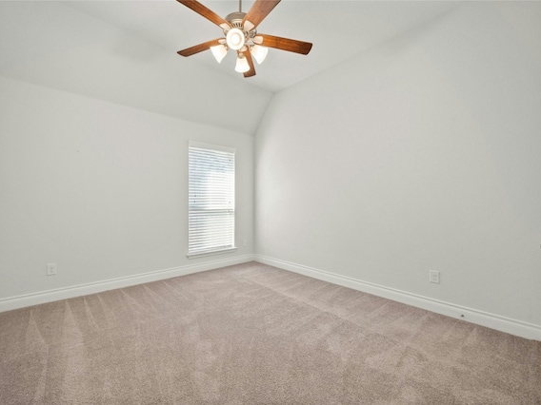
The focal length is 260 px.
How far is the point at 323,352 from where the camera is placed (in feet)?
6.58

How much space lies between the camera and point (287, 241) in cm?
437

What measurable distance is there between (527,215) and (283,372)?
240 cm

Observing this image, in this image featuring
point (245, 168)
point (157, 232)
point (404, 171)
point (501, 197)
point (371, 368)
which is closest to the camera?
point (371, 368)

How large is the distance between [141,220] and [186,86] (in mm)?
2005

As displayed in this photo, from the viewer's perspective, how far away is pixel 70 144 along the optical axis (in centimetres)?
297

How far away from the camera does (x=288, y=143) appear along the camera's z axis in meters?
4.35

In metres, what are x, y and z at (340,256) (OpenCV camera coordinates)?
(0.95, 0.74, 3.63)

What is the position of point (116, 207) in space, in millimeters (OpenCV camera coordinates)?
(-2042, 70, 3347)

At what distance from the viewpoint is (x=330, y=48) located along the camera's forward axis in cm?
326

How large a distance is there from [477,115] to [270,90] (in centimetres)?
296

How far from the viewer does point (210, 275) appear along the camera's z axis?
3998 millimetres

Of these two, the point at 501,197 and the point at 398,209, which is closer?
the point at 501,197

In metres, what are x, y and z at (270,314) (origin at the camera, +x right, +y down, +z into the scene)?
(-0.01, 1.14, 2.67)

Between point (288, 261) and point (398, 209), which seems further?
point (288, 261)

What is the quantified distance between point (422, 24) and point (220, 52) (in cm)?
218

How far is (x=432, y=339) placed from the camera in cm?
224

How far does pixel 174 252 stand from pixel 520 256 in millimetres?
3928

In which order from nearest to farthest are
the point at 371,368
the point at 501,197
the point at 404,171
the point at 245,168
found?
1. the point at 371,368
2. the point at 501,197
3. the point at 404,171
4. the point at 245,168

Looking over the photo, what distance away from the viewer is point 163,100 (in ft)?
11.9

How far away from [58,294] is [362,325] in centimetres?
330

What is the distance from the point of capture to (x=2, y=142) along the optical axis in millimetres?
2564

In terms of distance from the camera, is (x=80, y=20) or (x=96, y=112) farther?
(x=96, y=112)
